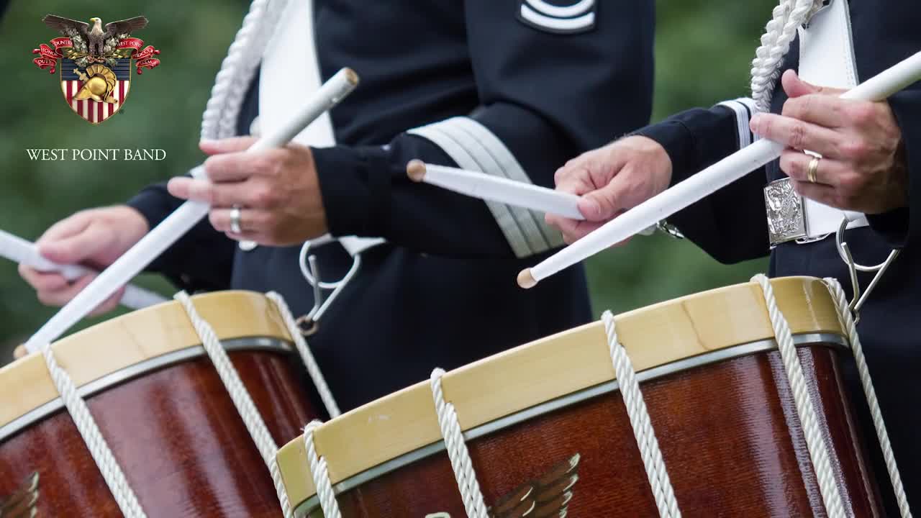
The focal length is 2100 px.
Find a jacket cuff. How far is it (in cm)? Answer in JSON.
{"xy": [355, 188], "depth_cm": 200.8}
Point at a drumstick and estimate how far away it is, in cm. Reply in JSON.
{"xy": [180, 217], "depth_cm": 200.3}
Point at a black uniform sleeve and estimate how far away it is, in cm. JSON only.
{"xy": [727, 206], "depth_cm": 192.9}
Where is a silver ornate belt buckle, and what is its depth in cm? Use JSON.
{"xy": [783, 212], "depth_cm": 180.2}
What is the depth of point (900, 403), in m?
1.693
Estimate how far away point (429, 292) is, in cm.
211.9
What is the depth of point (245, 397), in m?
1.921
